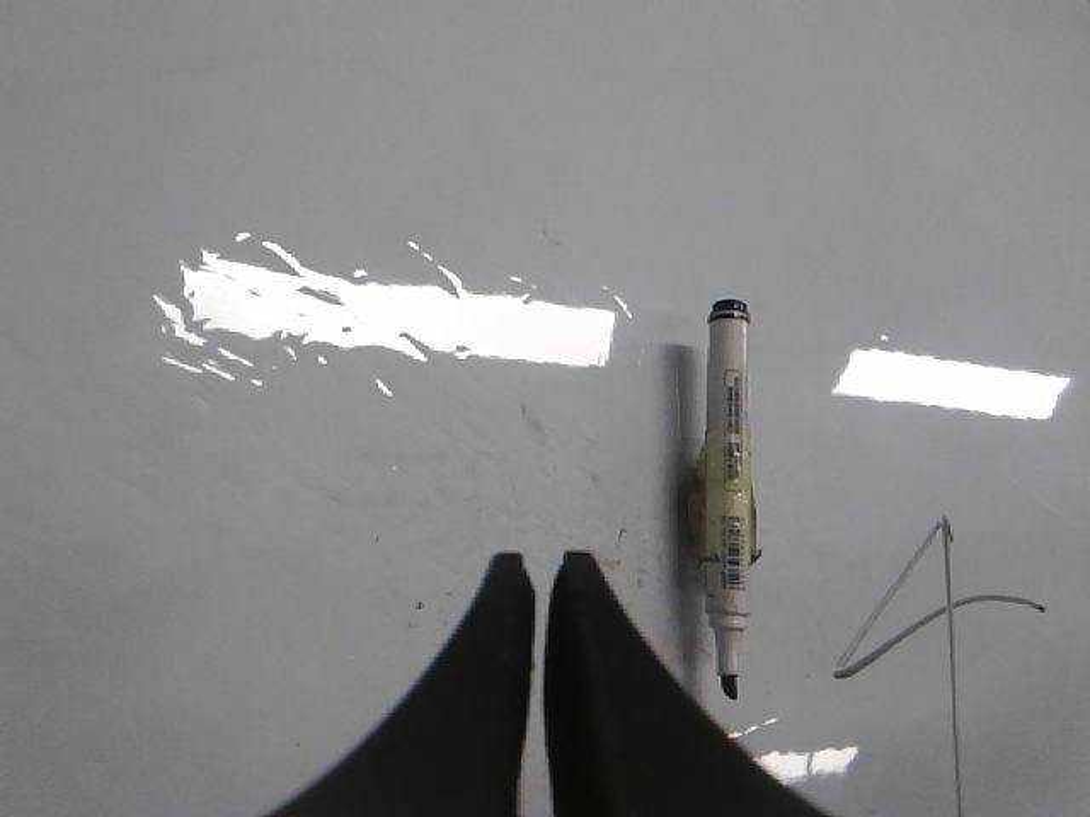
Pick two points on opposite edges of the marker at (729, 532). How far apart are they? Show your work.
True size ≈ 13.9 cm
Edges: (729, 300), (729, 697)
Apparent size = 697 - 300 = 397 px
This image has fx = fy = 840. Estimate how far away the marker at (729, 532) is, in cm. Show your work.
Distance from the camera = focal length * true size / apparent size = 840 * 13.9 / 397 = 29.4 cm
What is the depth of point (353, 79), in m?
0.296
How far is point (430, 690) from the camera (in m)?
0.079
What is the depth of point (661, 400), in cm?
31.6
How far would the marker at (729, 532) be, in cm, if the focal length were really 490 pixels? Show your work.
Distance from the camera = focal length * true size / apparent size = 490 * 13.9 / 397 = 17.2 cm
